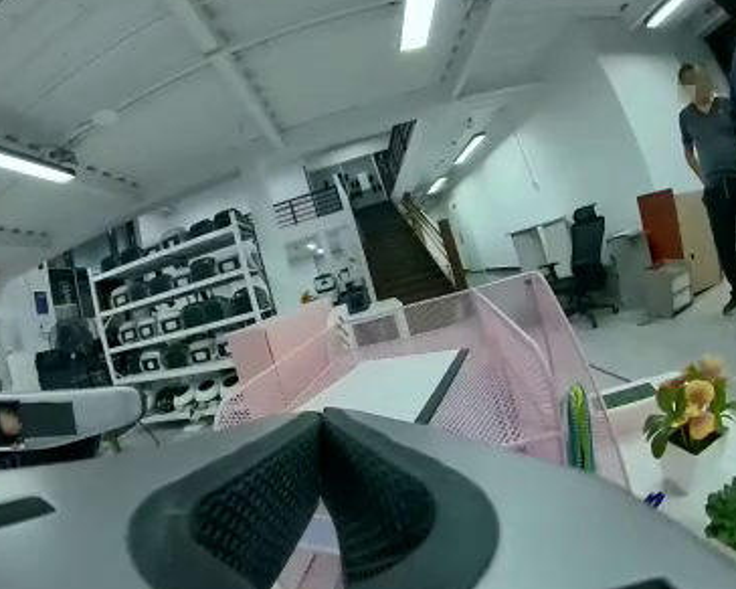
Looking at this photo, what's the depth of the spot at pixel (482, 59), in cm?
Roughly 264.8 centimetres from the viewpoint.
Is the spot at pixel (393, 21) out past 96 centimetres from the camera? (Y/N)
Y
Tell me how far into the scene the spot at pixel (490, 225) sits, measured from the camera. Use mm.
5377 millimetres or so.
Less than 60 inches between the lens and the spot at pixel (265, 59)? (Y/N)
N
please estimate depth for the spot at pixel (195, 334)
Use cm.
I'd estimate 304.0 centimetres.
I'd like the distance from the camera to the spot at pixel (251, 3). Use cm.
I'd estimate 129.3 centimetres.
